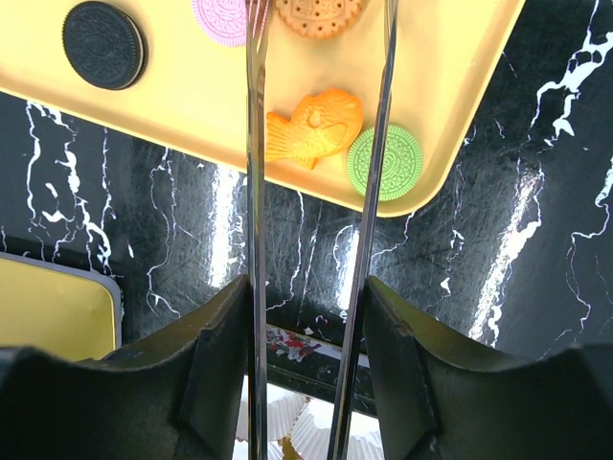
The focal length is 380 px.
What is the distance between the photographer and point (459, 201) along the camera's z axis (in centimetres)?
23.1

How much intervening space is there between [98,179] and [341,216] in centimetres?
17.0

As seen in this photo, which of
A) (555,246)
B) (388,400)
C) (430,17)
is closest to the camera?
(388,400)

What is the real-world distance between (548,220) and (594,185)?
1.22 inches

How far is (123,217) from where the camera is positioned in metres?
0.265

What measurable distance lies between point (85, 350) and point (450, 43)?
34.8 cm

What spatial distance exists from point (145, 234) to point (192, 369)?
21.8 centimetres

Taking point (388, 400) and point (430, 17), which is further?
point (430, 17)

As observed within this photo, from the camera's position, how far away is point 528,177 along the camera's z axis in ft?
0.725

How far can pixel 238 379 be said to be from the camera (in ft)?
0.389

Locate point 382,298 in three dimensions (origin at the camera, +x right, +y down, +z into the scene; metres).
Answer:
(0.022, 0.020, 0.114)

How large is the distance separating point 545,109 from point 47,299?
37.4 centimetres

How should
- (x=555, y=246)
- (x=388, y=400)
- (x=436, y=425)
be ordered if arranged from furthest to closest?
(x=555, y=246) → (x=388, y=400) → (x=436, y=425)

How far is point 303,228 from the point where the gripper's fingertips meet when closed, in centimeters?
10.4

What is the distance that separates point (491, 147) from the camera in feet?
0.714

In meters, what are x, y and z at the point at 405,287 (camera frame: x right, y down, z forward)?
(0.065, 0.037, 0.256)

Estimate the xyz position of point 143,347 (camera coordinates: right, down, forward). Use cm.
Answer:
(-3.6, 2.4, 8.0)

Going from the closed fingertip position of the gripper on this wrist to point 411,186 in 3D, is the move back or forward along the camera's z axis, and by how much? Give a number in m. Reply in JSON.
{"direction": "forward", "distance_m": 0.071}

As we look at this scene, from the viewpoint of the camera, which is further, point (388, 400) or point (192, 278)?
point (192, 278)

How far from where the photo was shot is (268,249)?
25.9 centimetres

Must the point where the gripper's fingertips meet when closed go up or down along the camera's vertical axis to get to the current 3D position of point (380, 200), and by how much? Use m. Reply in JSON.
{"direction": "up", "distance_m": 0.040}

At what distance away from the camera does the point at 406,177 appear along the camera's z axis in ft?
0.718

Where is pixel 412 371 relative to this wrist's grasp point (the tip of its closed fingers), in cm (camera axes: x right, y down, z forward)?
(2.2, 0.8, -7.3)

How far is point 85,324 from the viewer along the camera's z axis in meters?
0.301

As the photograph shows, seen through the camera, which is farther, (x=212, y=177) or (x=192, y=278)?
(x=192, y=278)

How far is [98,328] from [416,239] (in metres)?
0.257

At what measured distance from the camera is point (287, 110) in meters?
0.223
